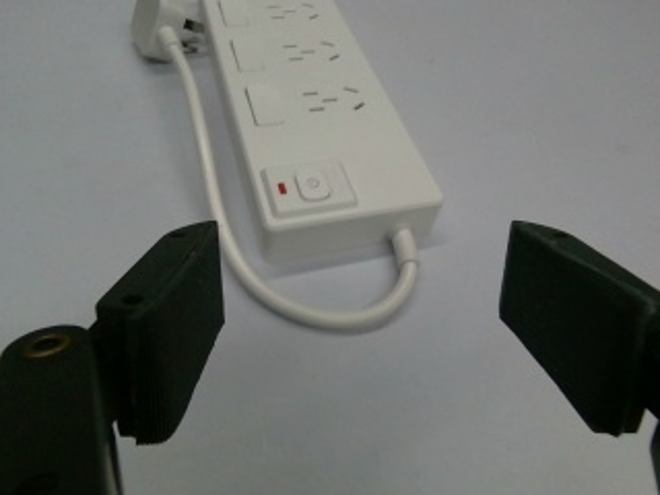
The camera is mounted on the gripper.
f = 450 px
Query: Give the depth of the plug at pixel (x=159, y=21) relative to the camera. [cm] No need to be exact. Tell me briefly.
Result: The depth is 25 centimeters.
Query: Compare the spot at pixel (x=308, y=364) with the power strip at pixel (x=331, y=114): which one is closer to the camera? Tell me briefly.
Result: The spot at pixel (x=308, y=364) is closer.
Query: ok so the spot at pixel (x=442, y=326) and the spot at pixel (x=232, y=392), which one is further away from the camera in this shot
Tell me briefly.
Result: The spot at pixel (x=442, y=326) is the more distant one.
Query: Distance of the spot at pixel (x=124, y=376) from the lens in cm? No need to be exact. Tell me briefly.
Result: 7 centimeters, roughly.
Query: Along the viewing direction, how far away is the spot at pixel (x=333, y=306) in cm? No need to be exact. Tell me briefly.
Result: The spot at pixel (x=333, y=306) sits about 20 centimeters away.
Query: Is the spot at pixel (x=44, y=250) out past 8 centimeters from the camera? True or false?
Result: True.
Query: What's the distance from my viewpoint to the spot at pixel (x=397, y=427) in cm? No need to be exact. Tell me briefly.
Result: It's about 17 centimeters away.
